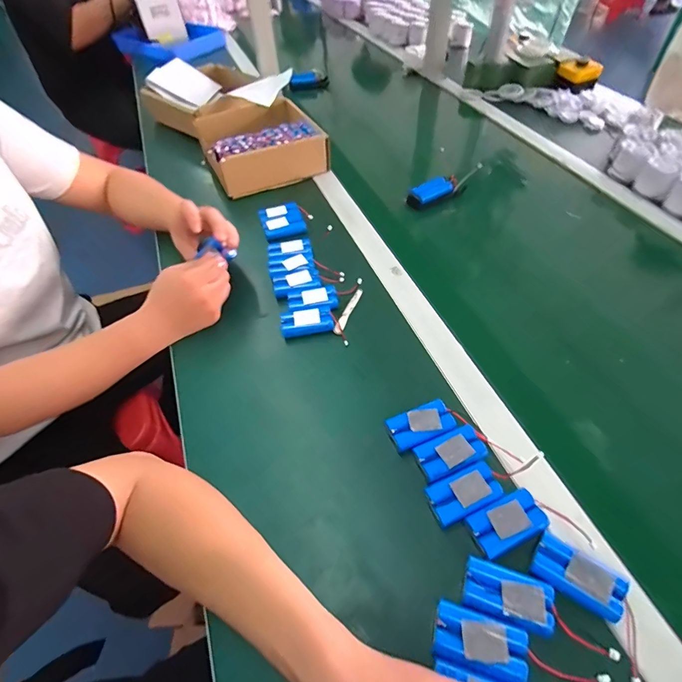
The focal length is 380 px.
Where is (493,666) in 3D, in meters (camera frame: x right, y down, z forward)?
(0.110, 0.233, 0.276)

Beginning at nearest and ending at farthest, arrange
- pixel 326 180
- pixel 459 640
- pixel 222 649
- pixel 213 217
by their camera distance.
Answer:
pixel 459 640 < pixel 222 649 < pixel 213 217 < pixel 326 180

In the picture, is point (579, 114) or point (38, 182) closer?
point (38, 182)

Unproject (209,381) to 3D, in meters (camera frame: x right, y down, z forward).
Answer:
(-0.167, 0.051, 0.489)

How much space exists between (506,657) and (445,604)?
4.9cm

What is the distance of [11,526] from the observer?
0.794 ft

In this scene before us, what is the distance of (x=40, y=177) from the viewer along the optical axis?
1.942 ft

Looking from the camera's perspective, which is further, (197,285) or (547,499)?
(197,285)

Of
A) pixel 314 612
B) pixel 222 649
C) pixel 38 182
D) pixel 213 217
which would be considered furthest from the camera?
pixel 38 182

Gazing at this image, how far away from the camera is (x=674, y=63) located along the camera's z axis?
886 millimetres

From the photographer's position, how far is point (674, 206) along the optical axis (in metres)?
0.629

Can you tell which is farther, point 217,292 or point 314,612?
point 217,292

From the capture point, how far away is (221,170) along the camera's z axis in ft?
2.169

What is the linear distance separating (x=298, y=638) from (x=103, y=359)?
0.379m

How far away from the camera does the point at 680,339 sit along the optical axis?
75.7 cm

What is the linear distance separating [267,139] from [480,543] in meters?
0.694

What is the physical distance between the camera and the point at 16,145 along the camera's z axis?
0.561 meters

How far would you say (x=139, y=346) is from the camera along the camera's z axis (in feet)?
1.572

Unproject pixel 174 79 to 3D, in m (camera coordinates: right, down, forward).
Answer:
(-0.403, -0.631, 0.929)

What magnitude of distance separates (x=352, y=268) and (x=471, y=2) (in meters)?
1.630

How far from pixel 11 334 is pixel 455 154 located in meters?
1.185

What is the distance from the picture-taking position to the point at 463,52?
1.221 meters

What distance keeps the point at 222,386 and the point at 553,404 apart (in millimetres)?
767
